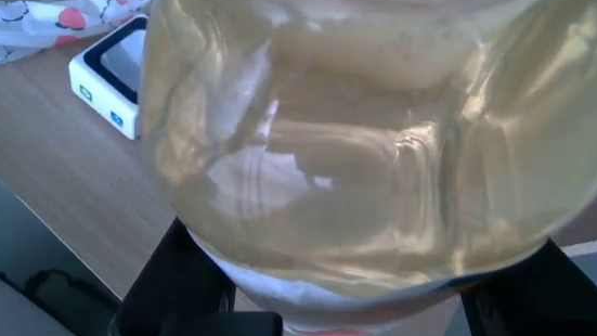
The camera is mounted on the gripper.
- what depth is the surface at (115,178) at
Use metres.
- Around 0.407 metres
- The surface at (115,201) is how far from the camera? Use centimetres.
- Around 39.9 centimetres
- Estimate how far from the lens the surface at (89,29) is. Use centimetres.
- Around 40.9 centimetres
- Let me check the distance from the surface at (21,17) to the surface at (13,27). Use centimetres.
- Around 1.4 centimetres
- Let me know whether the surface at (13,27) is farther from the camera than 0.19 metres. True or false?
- True
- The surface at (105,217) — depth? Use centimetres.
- Around 38.8 centimetres
